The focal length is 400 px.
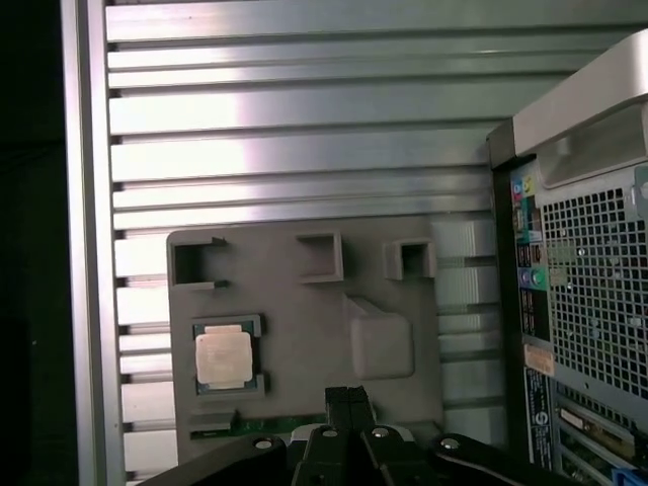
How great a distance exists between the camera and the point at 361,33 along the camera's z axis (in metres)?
0.34

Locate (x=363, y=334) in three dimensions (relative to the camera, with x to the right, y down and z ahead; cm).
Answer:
(2.0, 4.2, 19.1)

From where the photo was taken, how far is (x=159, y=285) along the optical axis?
1.094 ft

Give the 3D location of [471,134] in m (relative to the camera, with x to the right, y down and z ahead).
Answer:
(0.129, -0.097, 0.345)

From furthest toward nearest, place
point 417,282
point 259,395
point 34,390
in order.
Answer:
point 34,390
point 417,282
point 259,395

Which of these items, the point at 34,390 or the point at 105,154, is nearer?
the point at 105,154

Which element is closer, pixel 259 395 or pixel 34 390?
pixel 259 395

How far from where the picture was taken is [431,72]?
34.5 centimetres

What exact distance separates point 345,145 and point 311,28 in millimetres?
106

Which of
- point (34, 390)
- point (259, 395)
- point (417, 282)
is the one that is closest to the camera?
point (259, 395)

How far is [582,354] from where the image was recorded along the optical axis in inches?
9.86

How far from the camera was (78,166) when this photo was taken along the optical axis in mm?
333

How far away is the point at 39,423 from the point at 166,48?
1246mm

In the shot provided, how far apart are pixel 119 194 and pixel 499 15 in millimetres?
362

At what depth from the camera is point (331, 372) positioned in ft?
1.08

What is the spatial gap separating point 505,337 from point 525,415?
6.5cm

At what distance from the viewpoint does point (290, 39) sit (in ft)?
1.13

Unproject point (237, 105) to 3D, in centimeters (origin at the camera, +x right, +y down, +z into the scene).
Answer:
(-7.2, -12.0, 34.0)

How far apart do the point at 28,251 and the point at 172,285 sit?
1.14 meters

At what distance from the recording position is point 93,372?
1.080 feet

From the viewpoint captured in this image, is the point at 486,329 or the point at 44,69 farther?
the point at 44,69

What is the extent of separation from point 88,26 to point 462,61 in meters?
0.32

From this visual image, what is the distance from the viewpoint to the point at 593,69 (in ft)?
0.67
